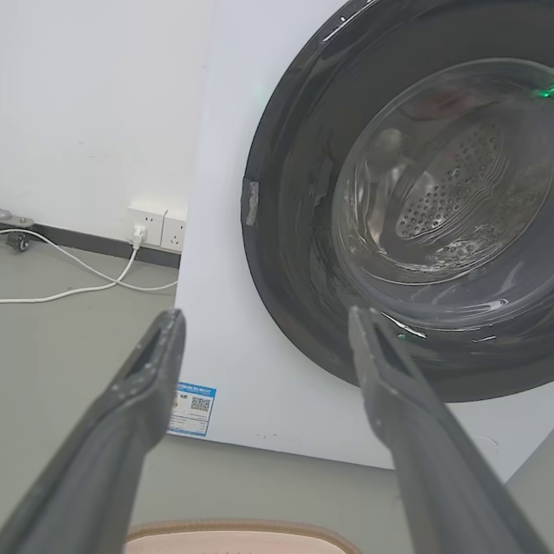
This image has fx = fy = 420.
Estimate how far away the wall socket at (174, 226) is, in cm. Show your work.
True span ≈ 12.0 cm
Endpoints: (170, 250), (178, 209)
Apparent span = √((178 - 170)² + (250 - 209)²) = 42 px
Distance from the camera = focal length × true span / apparent span = 420 × 12.0 / 42 = 120.0 cm
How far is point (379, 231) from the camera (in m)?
0.524
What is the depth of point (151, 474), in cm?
66.2
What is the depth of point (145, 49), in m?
0.948
